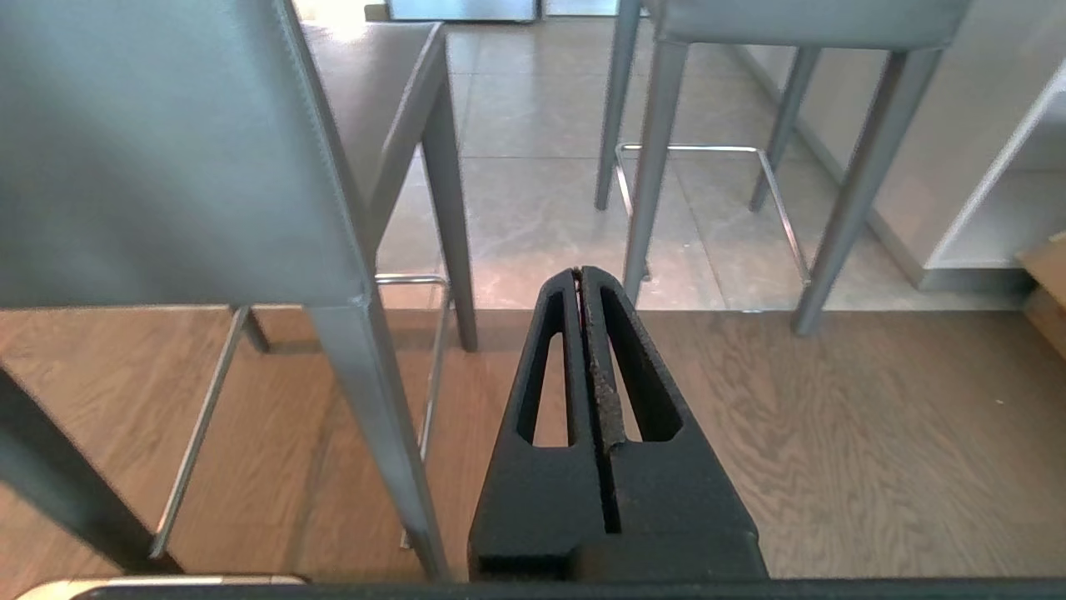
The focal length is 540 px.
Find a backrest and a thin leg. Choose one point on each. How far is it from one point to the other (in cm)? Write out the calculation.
Backrest: pixel (179, 201), depth: about 27.7 cm
Thin leg: pixel (912, 65), depth: about 72.5 cm
Difference in the image plane: about 75.0 cm
Depth difference = 72.5 - 27.7 = 44.8 cm
Total distance = sqrt(difference in the image plane^2 + depth difference^2) = sqrt(75.0^2 + 44.8^2) = 87.4 cm
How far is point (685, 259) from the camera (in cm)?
124.3
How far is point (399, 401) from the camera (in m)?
0.451
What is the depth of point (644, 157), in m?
0.837
